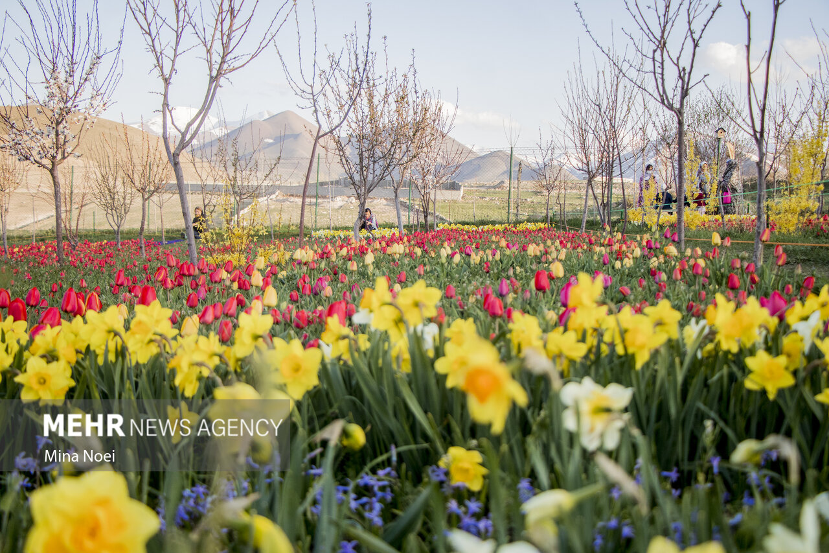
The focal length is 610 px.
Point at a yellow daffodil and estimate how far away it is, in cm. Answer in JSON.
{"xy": [490, 389], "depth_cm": 59.4}
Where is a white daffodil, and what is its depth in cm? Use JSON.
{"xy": [595, 411], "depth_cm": 63.3}
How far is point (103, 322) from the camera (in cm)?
79.4
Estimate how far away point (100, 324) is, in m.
0.792
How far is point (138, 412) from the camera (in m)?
0.756
